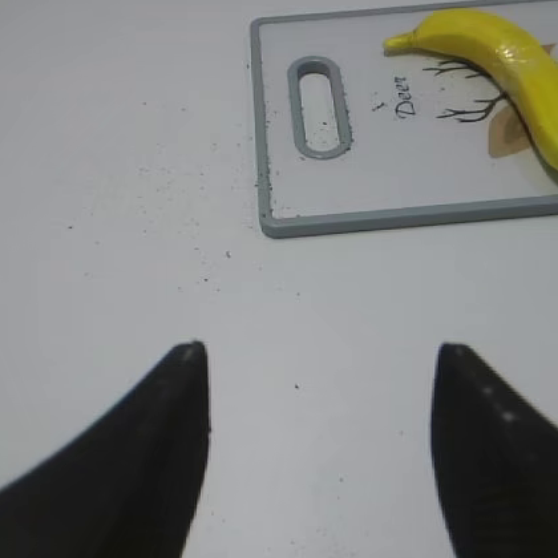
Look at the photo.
Please report the distance between the fingertips and the board located at (172,185).
=> around 34.9cm
